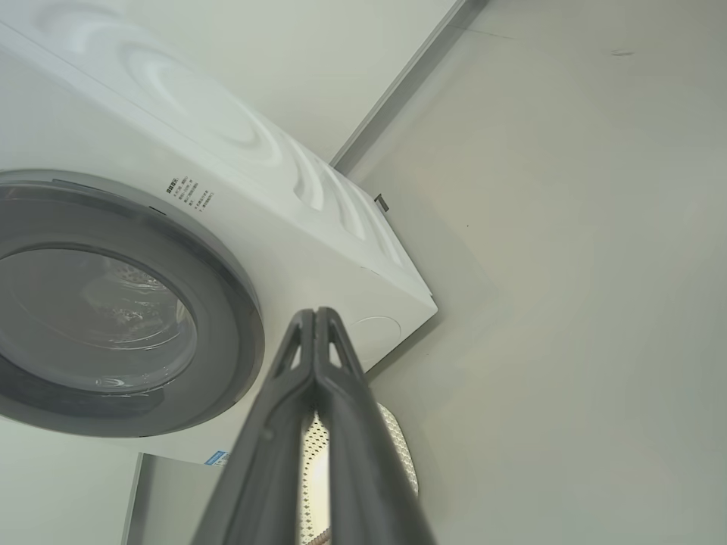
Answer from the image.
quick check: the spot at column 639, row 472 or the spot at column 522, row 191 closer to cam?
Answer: spot at column 639, row 472
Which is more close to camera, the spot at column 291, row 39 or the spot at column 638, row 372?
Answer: spot at column 638, row 372
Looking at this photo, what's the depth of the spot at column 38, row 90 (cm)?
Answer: 29.3
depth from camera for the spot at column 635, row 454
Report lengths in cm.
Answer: 39.6
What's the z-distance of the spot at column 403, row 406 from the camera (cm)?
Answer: 62.5
